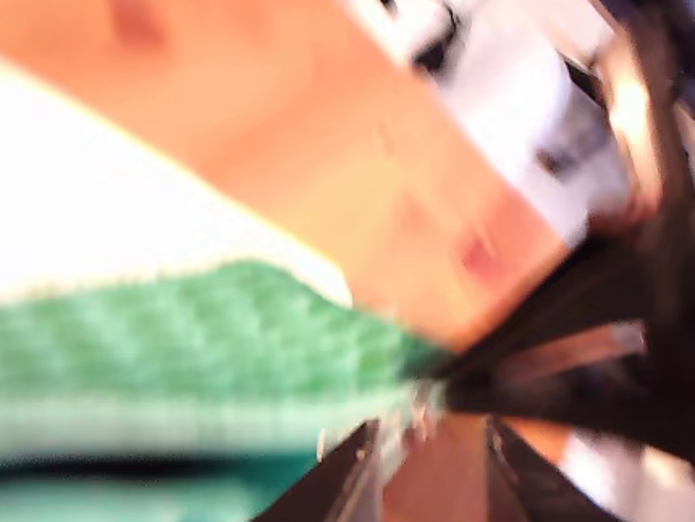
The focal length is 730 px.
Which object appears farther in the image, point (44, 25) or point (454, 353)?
point (44, 25)

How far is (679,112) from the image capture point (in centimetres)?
19.3

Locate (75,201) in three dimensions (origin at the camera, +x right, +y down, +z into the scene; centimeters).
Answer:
(-11.2, -2.4, 31.3)

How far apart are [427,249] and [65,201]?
200 mm

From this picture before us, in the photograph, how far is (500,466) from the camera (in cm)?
10.8

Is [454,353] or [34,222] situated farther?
[34,222]

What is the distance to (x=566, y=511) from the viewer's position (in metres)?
0.092

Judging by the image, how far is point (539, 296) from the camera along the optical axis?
0.715 ft

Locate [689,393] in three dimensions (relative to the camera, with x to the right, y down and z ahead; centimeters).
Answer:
(9.0, 3.5, 18.5)

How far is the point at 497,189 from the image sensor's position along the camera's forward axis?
1.623 feet

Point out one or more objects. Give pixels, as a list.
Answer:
- pouch (120, 353)

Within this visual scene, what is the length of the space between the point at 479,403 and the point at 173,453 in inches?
3.55

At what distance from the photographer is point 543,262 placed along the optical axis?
48.9cm

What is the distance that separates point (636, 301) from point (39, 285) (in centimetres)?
21.8

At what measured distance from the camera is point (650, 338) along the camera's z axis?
7.61 inches

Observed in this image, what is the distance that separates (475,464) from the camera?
1.231 feet

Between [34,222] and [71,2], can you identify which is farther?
[71,2]

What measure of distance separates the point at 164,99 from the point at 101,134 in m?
0.042
